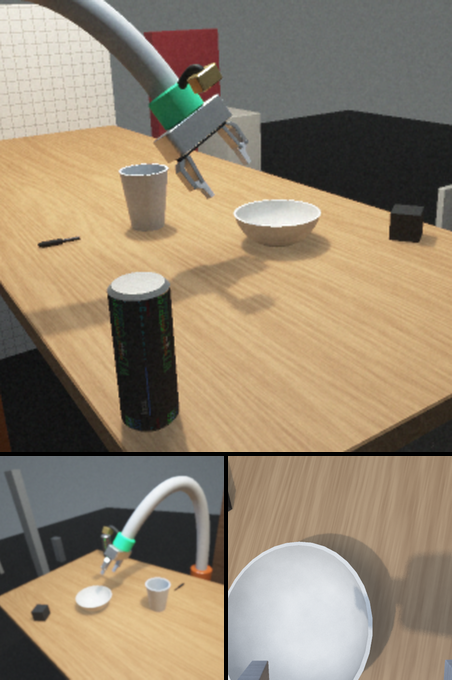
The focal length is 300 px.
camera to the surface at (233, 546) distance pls 332 millimetres
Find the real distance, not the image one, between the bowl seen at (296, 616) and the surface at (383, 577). 88 millimetres
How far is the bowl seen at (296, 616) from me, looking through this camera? 279 millimetres
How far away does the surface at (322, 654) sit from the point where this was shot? 261 millimetres
